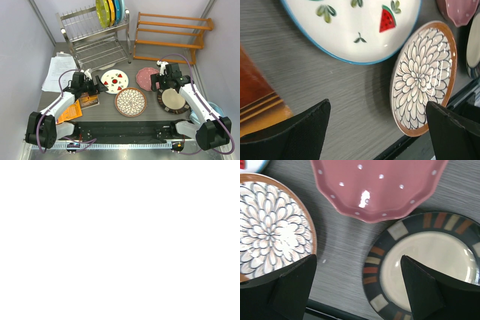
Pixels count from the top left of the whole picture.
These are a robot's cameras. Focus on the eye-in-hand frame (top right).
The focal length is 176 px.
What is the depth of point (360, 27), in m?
0.22
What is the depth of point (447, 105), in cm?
50.0
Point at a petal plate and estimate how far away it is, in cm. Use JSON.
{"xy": [423, 77], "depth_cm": 34.3}
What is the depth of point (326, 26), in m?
0.19
